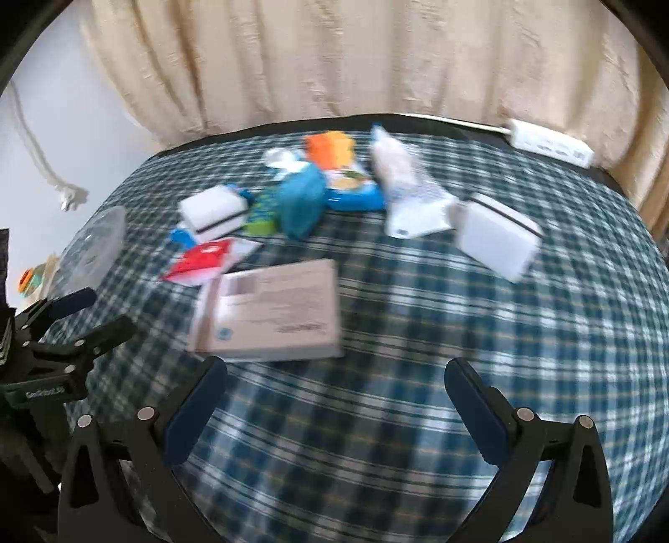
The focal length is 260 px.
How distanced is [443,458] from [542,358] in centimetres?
9.6

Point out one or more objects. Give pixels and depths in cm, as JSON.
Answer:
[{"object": "white box", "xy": [272, 311], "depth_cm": 15.9}]

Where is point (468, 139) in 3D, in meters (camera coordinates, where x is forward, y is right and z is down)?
(0.311, 0.204, -0.219)

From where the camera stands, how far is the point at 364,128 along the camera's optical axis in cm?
35.9

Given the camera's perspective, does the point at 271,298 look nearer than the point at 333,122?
Yes

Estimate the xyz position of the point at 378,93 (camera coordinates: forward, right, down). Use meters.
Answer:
(0.342, 0.074, -0.317)

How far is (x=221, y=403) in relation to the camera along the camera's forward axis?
0.147 meters

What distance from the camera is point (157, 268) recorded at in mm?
237

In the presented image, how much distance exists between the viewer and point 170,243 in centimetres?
26.0

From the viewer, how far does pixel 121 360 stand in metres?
0.174

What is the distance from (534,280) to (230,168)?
1.356ft

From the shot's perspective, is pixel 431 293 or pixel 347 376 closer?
pixel 347 376

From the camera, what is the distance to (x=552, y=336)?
0.443 feet

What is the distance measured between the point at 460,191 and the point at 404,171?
0.078 meters

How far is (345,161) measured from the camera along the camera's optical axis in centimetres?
24.2

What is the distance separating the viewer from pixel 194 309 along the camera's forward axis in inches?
7.68

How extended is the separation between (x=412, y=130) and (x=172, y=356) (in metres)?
0.424

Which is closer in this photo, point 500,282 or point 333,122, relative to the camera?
point 500,282
